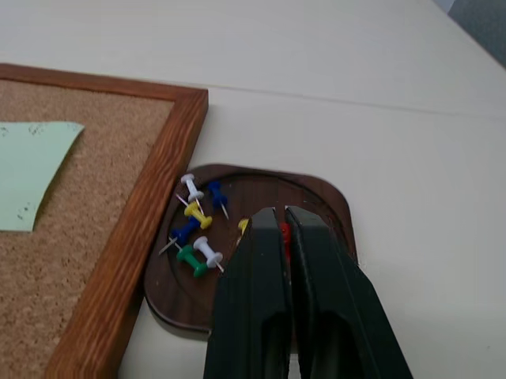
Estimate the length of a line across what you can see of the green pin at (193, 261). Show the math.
Real span ~ 1.4 cm
Edges: (181, 249), (204, 273)
Span in pixels = sqrt((204 - 181)**2 + (273 - 249)**2) = 33 px
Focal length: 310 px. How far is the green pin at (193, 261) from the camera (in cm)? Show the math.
Distance from the camera = focal length * real span / span in pixels = 310 * 1.4 / 33 = 13.2 cm
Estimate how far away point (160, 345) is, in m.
0.116
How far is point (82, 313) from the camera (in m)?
0.110
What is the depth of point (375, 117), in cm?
23.7
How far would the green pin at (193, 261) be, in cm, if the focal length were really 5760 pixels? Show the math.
Distance from the camera = focal length * real span / span in pixels = 5760 * 1.4 / 33 = 244.4 cm
